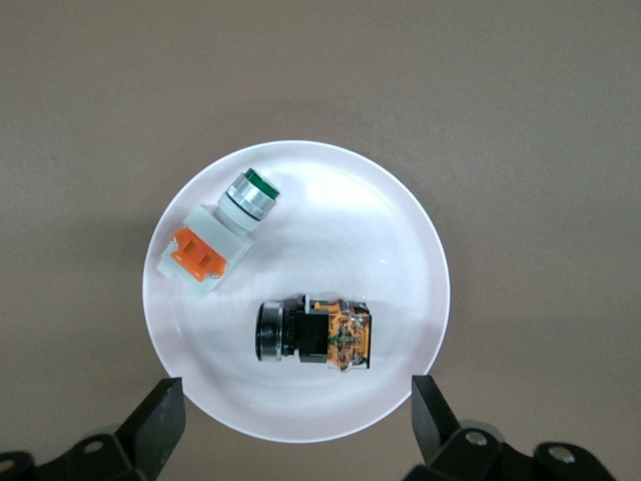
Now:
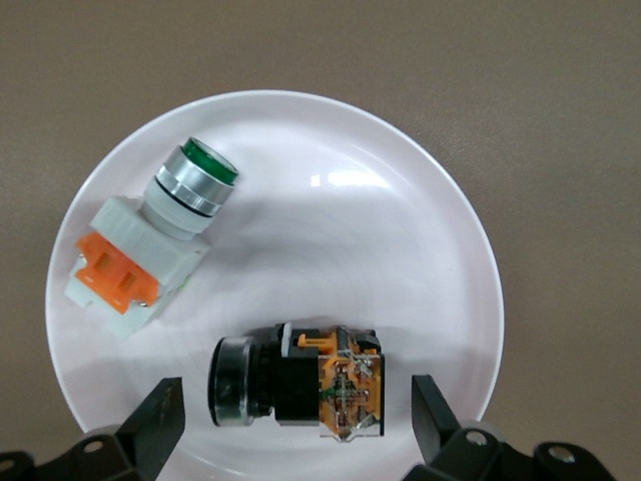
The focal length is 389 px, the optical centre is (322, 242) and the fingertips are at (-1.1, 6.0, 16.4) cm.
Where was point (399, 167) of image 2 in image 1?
[386, 194]
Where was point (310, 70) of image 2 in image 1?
[329, 126]
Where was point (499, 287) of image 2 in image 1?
[448, 278]
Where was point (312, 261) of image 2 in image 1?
[324, 253]
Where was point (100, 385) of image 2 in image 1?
[174, 334]
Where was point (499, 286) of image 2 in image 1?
[448, 277]
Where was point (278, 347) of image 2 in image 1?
[303, 307]
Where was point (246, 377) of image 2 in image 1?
[281, 327]
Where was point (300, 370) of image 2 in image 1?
[317, 322]
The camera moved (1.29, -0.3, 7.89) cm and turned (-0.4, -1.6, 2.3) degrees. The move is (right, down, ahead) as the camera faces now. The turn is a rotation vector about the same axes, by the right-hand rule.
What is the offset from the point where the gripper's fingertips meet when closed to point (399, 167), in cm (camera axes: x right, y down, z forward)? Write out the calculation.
Same point in image 1: (386, 194)
Lens distortion: small
Corrected for the turn = (386, 194) rotated by (0.4, 1.6, -2.3) degrees = (395, 188)
Disparity in y = 188 - 167 = 21 px
Pixels from centre = 188 - 242 = -54 px
Depth = (focal length * move down - pixels from centre * move ahead) / disparity = (389 * (-0.3) - (-54) * 7.89) / 21 = (-116.7 - (-426.06)) / 21 = 309.36 / 21 = 14.7 cm
Right of the camera = (x - centre x) * depth / focal length = (399 - 322) * 14.7 / 389 = 2.9 cm
Down from the camera = (y - centre y) * depth / focal length = (167 - 242) * 14.7 / 389 = -2.8 cm
Offset = (right, down, depth) - fingertips = (2.9, -2.8, 14.7) - (-1.1, 6.0, 16.4) = (4.0, -8.8, -1.7) cm
Is that point where the fingertips would close? no
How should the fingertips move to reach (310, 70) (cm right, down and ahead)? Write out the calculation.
Same point in image 1: (329, 126)
Lens distortion: small
Corrected for the turn = (329, 126) rotated by (0.4, 1.6, -2.3) degrees = (335, 123)
Disparity in y = 123 - 70 = 53 px
Pixels from centre = 123 - 242 = -119 px
Depth = (focal length * move down - pixels from centre * move ahead) / disparity = (389 * (-0.3) - (-119) * 7.89) / 53 = (-116.7 - (-938.91)) / 53 = 822.21 / 53 = 15.5 cm
Right of the camera = (x - centre x) * depth / focal length = (310 - 322) * 15.5 / 389 = -0.5 cm
Down from the camera = (y - centre y) * depth / focal length = (70 - 242) * 15.5 / 389 = -6.9 cm
Offset = (right, down, depth) - fingertips = (-0.5, -6.9, 15.5) - (-1.1, 6.0, 16.4) = (0.6, -12.9, -0.9) cm
Is that point where the fingertips would close? no
